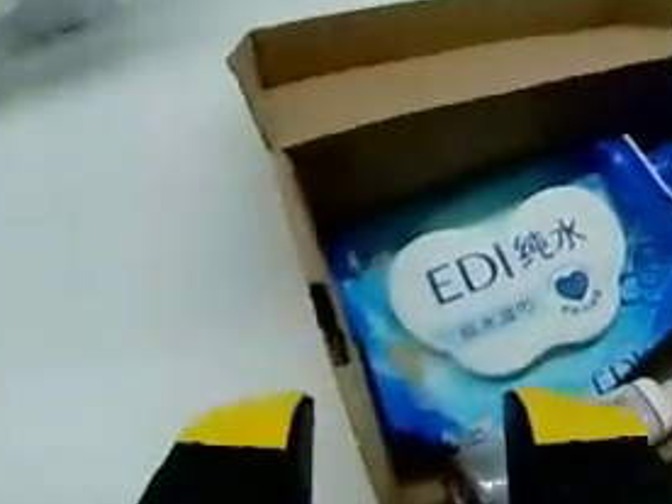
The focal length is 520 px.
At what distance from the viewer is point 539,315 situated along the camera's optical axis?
20.6 centimetres

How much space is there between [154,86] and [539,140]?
0.294 metres

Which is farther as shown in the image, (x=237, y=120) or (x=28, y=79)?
(x=28, y=79)

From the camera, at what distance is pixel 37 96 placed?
1.286ft

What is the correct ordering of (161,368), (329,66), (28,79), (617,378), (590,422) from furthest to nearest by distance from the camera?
(28,79)
(329,66)
(161,368)
(617,378)
(590,422)

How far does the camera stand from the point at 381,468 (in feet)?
0.436

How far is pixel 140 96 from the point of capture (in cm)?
37.0

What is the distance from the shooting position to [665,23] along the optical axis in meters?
0.291

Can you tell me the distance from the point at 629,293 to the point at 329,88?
191mm

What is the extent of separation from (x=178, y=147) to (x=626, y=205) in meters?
0.275

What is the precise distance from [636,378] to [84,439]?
26.0 cm

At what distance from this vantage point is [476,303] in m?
0.213

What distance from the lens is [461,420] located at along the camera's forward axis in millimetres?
198

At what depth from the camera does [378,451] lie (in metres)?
0.136

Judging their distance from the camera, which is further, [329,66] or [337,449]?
[329,66]

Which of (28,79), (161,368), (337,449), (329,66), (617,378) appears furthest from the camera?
(28,79)

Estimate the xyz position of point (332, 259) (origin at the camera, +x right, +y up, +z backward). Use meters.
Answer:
(-0.002, -0.003, -0.235)

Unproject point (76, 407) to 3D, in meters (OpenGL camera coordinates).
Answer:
(-0.137, -0.085, -0.238)

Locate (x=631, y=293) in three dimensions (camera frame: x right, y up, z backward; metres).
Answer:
(0.130, -0.023, -0.203)

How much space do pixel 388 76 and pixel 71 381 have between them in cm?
24.7

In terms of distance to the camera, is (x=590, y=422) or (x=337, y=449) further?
(x=337, y=449)

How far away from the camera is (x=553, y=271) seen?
211mm
